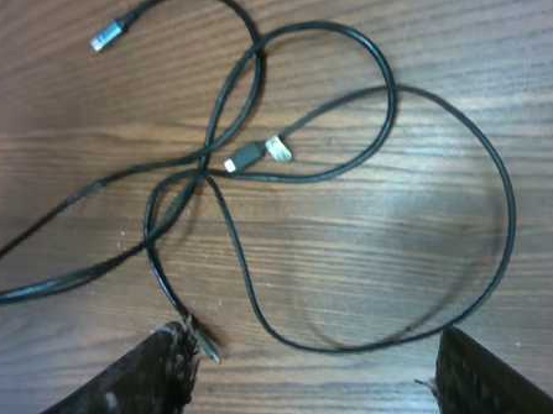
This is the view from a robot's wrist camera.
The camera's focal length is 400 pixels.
Q1. Is it the case that pixel (496, 391) is closer to the camera than pixel (1, 333)? Answer yes or no.
A1. yes

Q2. Tell me: pixel (115, 90) or pixel (186, 375), which is nearer the camera?
A2. pixel (186, 375)

Q3. Compute the norm of the vector from pixel (496, 391) to pixel (115, 90). Report lengths in centimeters. Digits only.
A3. 32.6

